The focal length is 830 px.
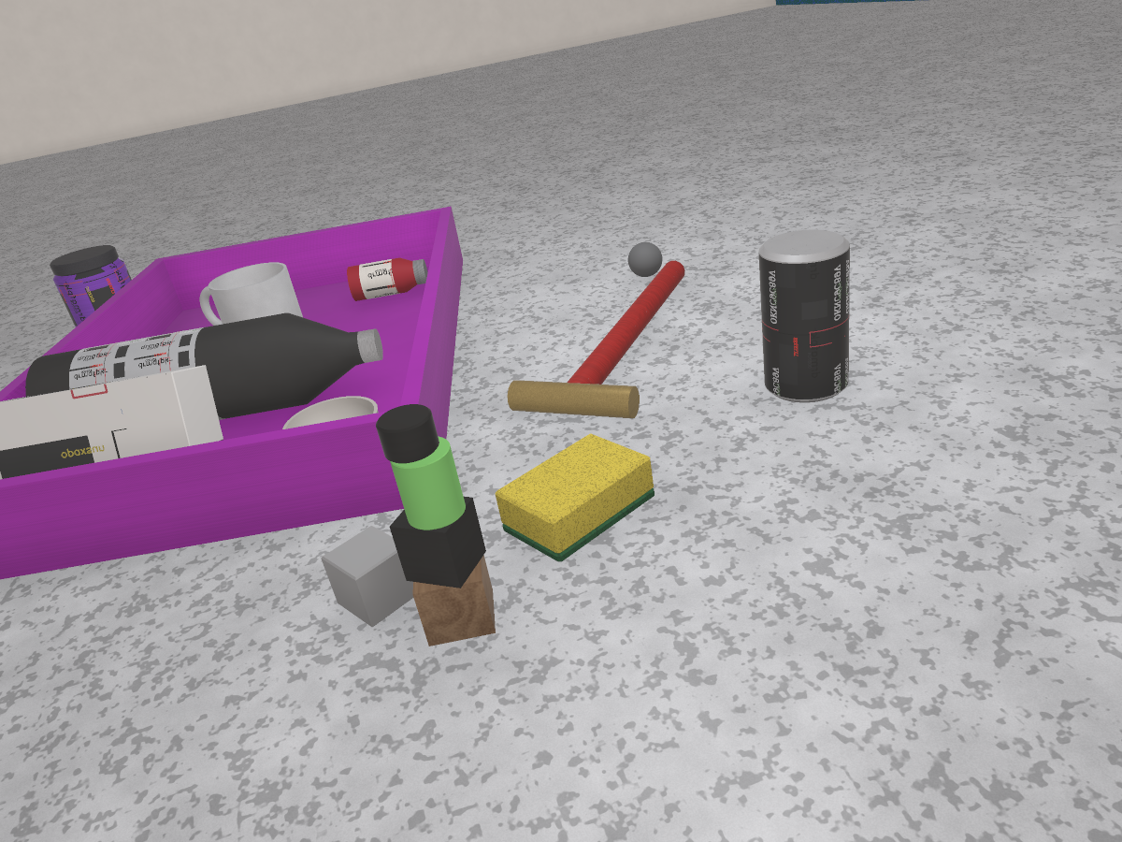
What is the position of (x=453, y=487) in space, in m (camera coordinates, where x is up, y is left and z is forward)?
(-0.036, 0.058, 0.447)

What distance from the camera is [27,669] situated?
20.65 inches

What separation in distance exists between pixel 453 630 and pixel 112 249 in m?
0.866

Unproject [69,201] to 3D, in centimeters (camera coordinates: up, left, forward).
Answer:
(56.3, 126.1, 214.0)

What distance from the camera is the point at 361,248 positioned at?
3.657 feet

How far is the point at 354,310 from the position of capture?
3.360ft

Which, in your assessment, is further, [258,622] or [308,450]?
[308,450]

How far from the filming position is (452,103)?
2.662m

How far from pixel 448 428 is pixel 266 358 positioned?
0.589ft

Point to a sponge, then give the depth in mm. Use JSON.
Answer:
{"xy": [575, 496], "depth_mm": 538}

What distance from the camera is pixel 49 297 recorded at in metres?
1.326

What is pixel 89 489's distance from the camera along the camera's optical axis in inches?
23.27

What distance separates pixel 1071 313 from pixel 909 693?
0.477m

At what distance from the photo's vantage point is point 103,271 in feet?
3.484

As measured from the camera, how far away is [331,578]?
518mm

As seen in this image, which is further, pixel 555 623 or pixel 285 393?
pixel 285 393

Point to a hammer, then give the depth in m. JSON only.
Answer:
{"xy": [600, 364], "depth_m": 0.732}

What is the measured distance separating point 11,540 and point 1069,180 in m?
1.184

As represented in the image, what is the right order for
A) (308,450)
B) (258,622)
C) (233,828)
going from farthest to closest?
1. (308,450)
2. (258,622)
3. (233,828)
